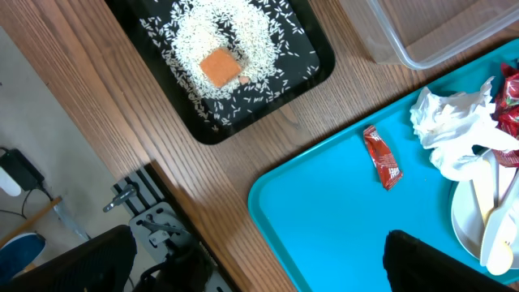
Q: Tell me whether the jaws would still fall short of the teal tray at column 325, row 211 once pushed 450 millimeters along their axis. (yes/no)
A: No.
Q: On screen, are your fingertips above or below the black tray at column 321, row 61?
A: Below.
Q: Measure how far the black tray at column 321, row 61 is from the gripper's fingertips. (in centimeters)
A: 27.6
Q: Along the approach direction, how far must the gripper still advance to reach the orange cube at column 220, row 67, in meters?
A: 0.244
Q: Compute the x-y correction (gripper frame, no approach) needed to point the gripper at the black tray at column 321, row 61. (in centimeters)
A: 7.5 to the right; 2.4 up
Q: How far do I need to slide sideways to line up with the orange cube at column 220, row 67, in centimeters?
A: 4.5 to the left
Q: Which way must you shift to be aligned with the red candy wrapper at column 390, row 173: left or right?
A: right
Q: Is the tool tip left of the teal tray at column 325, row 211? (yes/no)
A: Yes.
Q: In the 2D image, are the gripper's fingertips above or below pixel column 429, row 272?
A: Above.
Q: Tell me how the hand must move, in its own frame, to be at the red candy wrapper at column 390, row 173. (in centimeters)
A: 16.5 to the right; 10.5 down; 21.2 forward
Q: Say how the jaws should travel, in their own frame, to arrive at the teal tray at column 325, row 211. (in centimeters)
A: 9.1 to the right; 17.0 down; 21.9 forward
